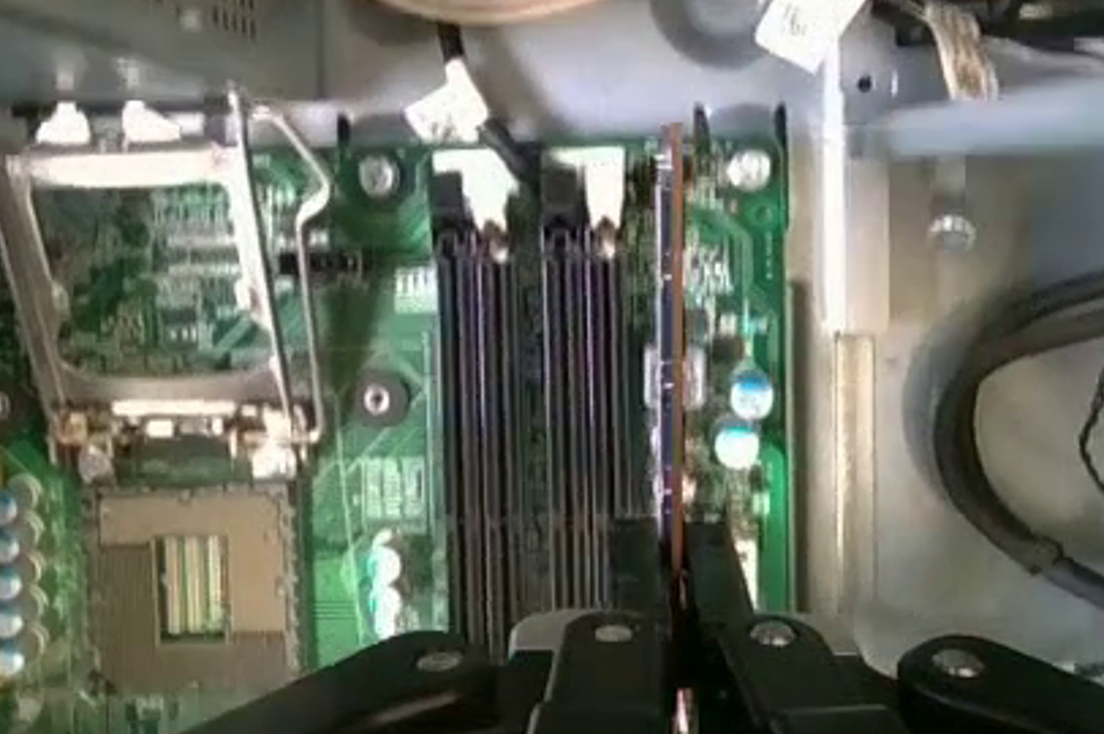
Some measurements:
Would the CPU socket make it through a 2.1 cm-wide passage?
No
